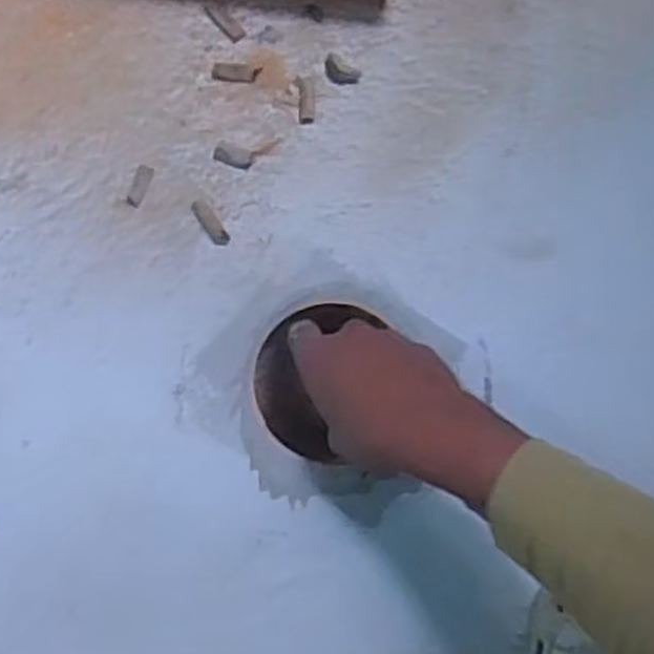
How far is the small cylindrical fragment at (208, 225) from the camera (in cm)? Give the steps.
Opposite edges: (197, 200), (224, 246)
True span ≈ 3.4 cm
Apparent span = √((224 - 197)² + (246 - 200)²) = 53 px
Focal length ≈ 840 px
Depth = focal length · true span / apparent span = 840 · 3.4 / 53 = 53.9 cm
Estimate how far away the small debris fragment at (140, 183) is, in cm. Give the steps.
Opposite edges: (148, 165), (131, 206)
True span ≈ 2.8 cm
Apparent span = √((148 - 131)² + (206 - 165)²) = 44 px
Depth = focal length · true span / apparent span = 840 · 2.8 / 44 = 53.5 cm
